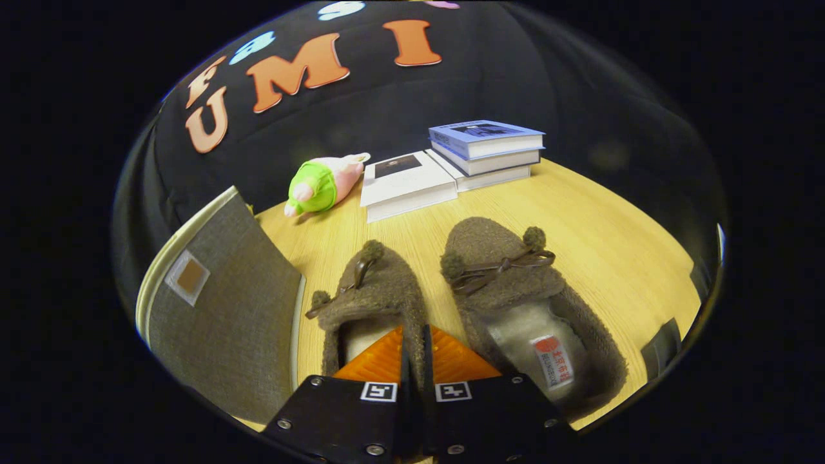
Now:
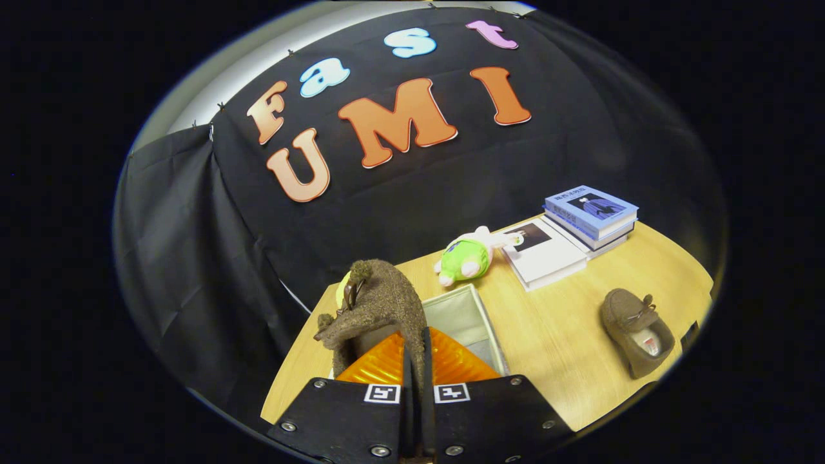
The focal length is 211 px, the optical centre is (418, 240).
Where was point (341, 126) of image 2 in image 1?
[246, 81]
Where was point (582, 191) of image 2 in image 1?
[478, 123]
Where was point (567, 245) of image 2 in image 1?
[436, 171]
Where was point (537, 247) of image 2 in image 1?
[398, 173]
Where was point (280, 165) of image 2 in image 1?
[194, 123]
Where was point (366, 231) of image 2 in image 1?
[253, 175]
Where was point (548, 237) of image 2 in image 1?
[418, 164]
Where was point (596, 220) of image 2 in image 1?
[470, 137]
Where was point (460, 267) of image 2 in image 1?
[294, 191]
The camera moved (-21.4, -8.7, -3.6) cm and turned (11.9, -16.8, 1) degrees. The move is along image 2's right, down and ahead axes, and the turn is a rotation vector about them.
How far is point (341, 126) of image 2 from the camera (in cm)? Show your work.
Match in image 1: (246, 81)
Lens distortion: too large to triangulate
Depth ≈ 62.0 cm
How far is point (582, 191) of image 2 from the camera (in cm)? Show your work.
Match in image 1: (478, 123)
Lens distortion: too large to triangulate
Depth ≈ 47.7 cm
